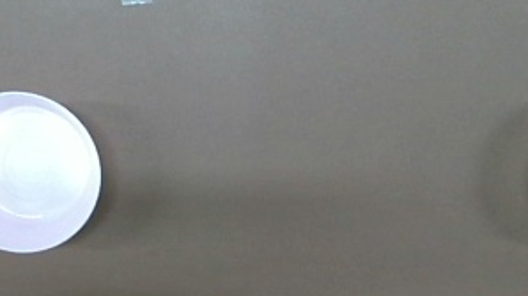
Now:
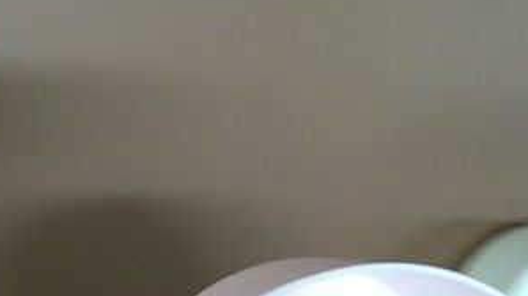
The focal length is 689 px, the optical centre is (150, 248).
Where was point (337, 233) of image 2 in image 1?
[467, 93]
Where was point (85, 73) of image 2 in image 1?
out of view
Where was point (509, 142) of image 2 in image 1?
out of view
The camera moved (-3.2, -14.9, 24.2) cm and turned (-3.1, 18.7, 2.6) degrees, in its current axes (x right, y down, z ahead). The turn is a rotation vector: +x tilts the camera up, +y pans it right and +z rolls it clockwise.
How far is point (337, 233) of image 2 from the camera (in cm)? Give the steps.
Match in image 1: (467, 93)
Lens distortion: small
Without the rotation = (467, 93) rotated by (3.1, -18.7, -2.6) degrees = (218, 60)
Disparity in y = 60 - 233 = -173 px
Pixels from centre = 60 - 248 = -188 px
Depth = (focal length * move down - pixels from centre * move ahead) / disparity = (689 * (-14.9) - (-188) * 24.2) / (-173) = (-10266.1 - (-4549.6)) / (-173) = -5716.5 / (-173) = 33.0 cm
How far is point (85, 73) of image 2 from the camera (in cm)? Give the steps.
Match in image 1: out of view, so can't triangulate
Depth: about 26.9 cm
